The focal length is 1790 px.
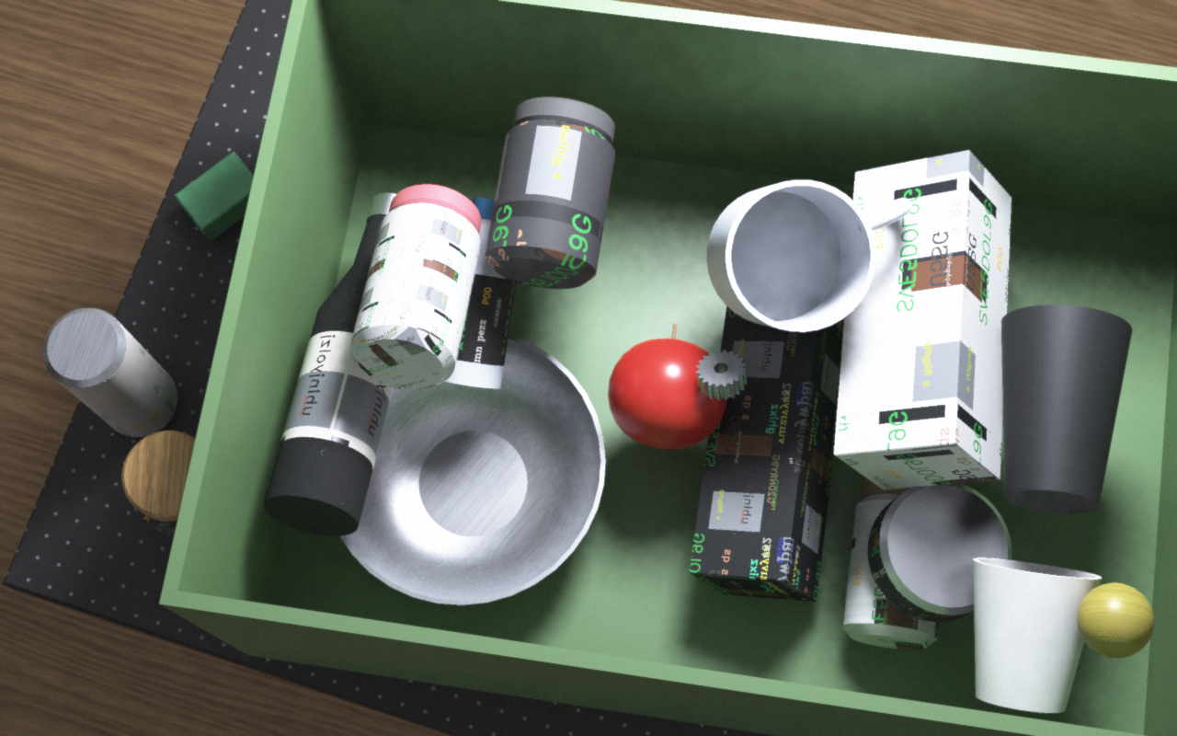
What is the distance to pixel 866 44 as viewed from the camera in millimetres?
1071

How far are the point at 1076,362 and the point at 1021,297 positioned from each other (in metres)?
0.194

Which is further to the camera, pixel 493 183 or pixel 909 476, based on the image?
pixel 493 183

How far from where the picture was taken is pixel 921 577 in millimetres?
1099

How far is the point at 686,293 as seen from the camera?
1.260 metres

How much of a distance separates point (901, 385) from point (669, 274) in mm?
242

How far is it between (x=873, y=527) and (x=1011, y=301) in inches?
8.68

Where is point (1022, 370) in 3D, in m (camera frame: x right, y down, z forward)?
(0.260, 0.001, 1.075)

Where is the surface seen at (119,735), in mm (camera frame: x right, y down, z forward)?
(-478, 374, 1822)

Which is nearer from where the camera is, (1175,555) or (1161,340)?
(1175,555)

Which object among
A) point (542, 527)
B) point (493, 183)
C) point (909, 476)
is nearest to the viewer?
point (909, 476)

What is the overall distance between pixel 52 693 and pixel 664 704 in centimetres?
96.3

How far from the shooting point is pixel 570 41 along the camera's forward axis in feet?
3.702

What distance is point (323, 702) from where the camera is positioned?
71.76 inches

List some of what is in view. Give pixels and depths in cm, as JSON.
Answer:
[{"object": "jar", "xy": [552, 194], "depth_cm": 109.7}, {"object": "mug", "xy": [796, 254], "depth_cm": 114.9}]

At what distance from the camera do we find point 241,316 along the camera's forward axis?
1.046m

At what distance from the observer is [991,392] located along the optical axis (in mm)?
1096

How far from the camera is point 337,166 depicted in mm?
1231
